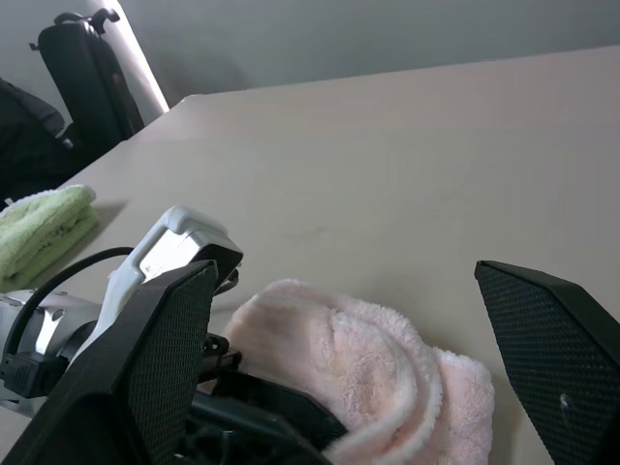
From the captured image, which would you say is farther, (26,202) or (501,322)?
(26,202)

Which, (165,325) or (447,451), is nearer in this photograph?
(165,325)

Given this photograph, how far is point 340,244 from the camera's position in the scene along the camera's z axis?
0.320m

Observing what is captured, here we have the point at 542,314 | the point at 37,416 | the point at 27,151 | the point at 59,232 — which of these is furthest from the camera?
the point at 27,151

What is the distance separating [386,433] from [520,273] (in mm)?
102

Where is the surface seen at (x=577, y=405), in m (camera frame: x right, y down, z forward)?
(0.046, 0.029, 0.065)

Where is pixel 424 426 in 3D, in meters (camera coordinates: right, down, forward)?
(0.048, 0.080, 0.158)

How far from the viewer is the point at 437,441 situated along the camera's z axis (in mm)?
160

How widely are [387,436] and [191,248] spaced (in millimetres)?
113

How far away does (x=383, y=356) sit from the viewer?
172mm

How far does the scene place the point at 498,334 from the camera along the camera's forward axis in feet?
0.306

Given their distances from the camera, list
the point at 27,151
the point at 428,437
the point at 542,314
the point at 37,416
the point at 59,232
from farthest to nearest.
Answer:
the point at 27,151 → the point at 59,232 → the point at 428,437 → the point at 542,314 → the point at 37,416

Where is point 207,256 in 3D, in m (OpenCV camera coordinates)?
(-0.044, 0.009, 0.167)

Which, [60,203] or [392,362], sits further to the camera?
[60,203]

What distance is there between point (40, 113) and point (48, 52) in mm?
153

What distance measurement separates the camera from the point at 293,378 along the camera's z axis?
0.183 metres

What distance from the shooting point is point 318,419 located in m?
0.159

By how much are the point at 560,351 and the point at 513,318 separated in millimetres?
16

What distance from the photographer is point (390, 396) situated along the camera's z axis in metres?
0.164

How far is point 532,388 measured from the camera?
0.254 ft

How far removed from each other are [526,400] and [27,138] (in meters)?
1.096

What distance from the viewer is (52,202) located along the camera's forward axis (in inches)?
17.64

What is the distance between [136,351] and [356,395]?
12.7 centimetres
